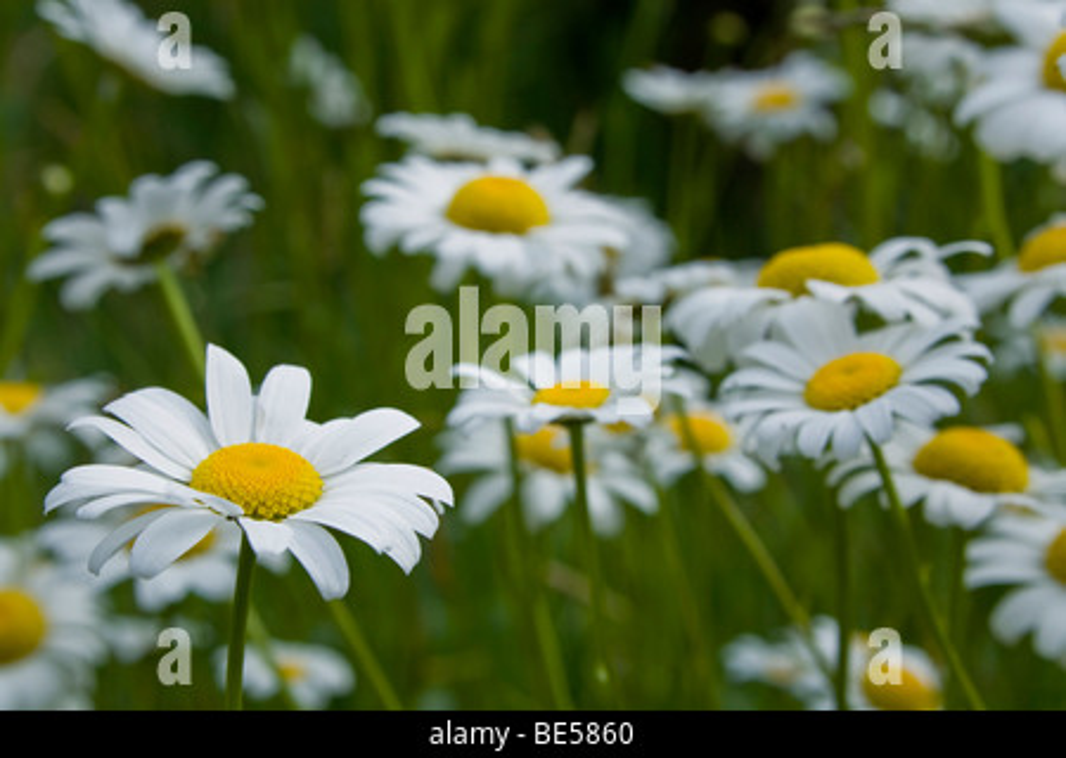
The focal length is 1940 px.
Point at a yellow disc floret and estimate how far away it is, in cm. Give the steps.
Pixel: (259, 479)
Edges: (195, 470), (320, 489)
Size in pixels = sqrt((320 - 195)^2 + (489 - 470)^2) = 126 px
True size ≈ 1.7 cm
Distance = focal length * true size / size in pixels = 1940 * 1.7 / 126 = 26.2 cm
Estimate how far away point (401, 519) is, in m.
0.248
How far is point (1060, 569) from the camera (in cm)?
34.4
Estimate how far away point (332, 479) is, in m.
0.263
